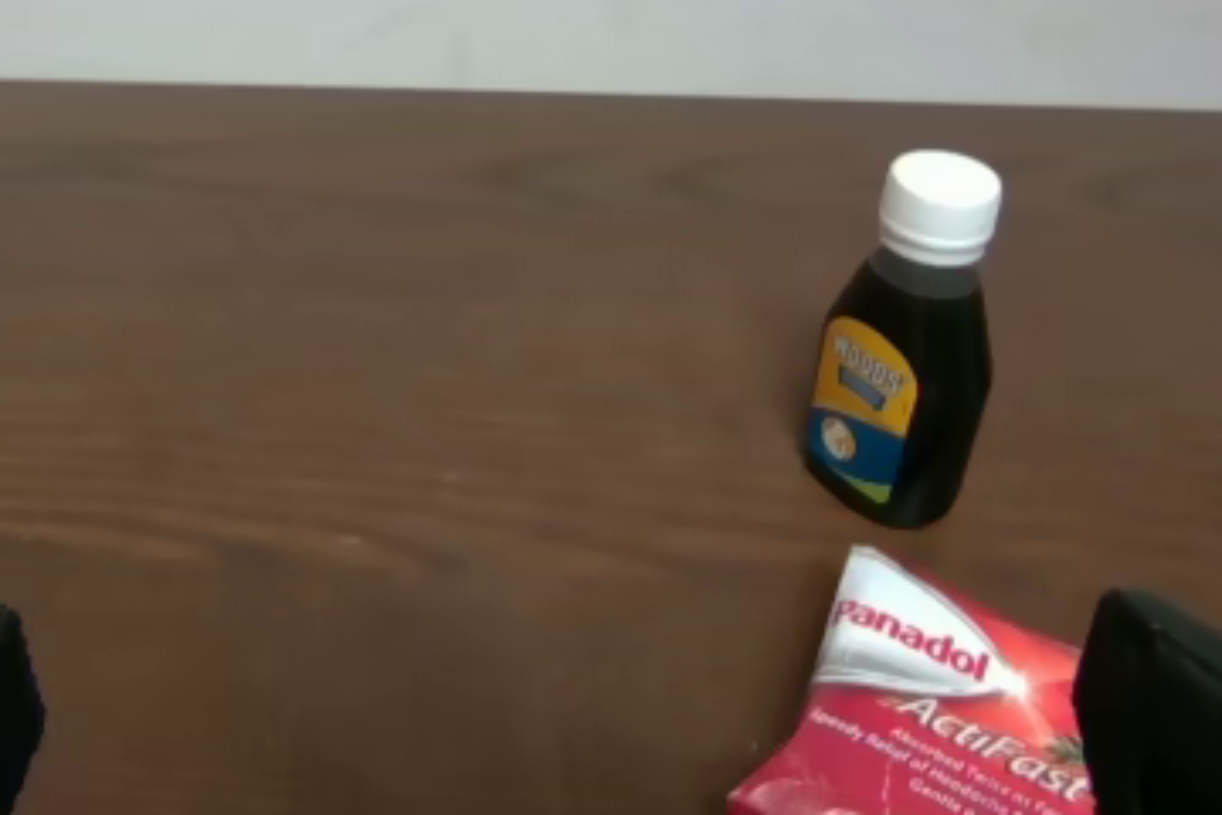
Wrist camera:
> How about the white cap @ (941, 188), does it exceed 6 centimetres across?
Nope
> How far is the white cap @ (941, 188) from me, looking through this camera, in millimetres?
287
